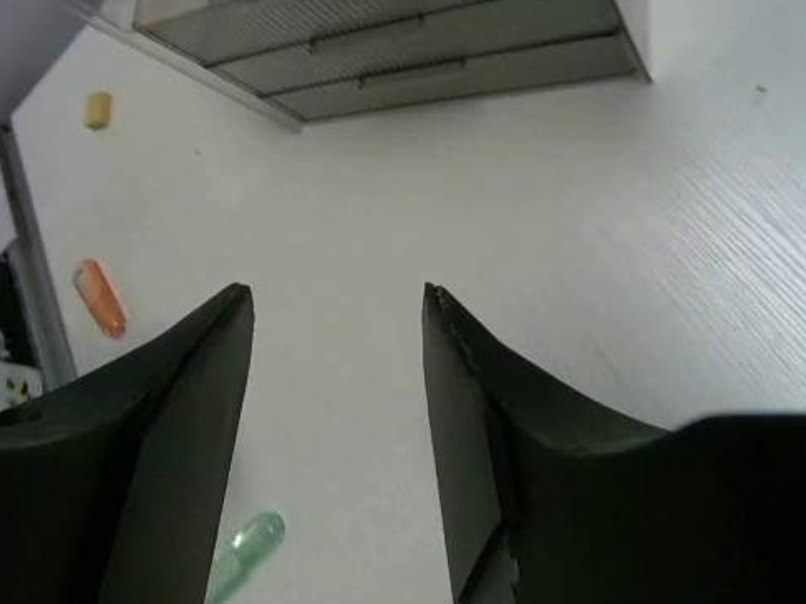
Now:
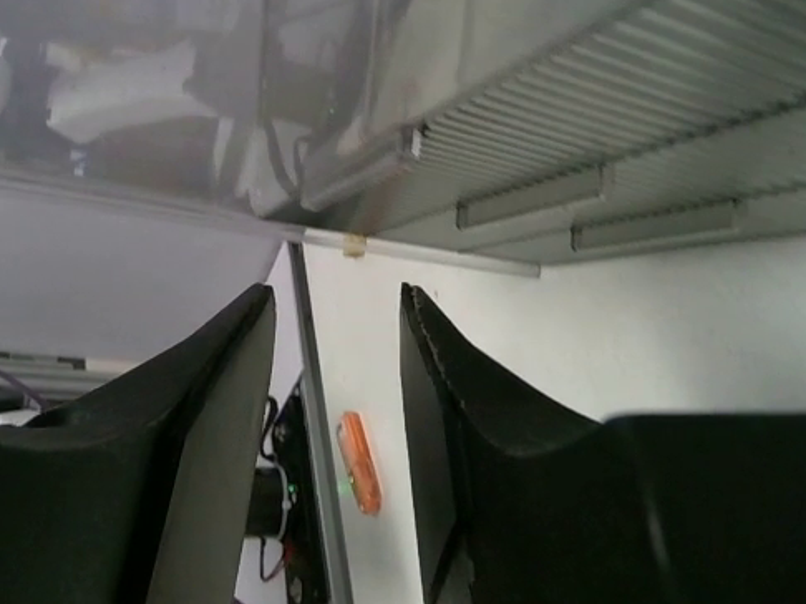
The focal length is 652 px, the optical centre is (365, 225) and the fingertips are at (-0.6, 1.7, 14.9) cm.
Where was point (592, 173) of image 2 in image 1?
[412, 23]
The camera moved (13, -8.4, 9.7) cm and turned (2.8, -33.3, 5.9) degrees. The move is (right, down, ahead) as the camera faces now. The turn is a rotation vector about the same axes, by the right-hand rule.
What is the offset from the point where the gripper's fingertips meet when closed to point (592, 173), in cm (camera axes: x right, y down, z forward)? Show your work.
Match in image 1: (412, 23)
Lens distortion: small
Corrected for the turn = (412, 23) rotated by (-2.8, 33.3, -5.9) degrees = (830, -13)
Disparity in x = 830 - 592 = 238 px
Pixels from centre = 830 - 365 = 465 px
Depth = (focal length * move right - pixels from centre * move ahead) / disparity = (652 * 13 - 465 * 9.7) / 238 = (8476 - 4510.5) / 238 = 3965.5 / 238 = 16.7 cm
Right of the camera = (x - centre x) * depth / focal length = (592 - 365) * 16.7 / 652 = 5.8 cm
Down from the camera = (y - centre y) * depth / focal length = (173 - 225) * 16.7 / 652 = -1.3 cm
Offset = (right, down, depth) - fingertips = (5.8, -1.3, 16.7) - (-0.6, 1.7, 14.9) = (6.4, -3.0, 1.8) cm
Between the fingers? no
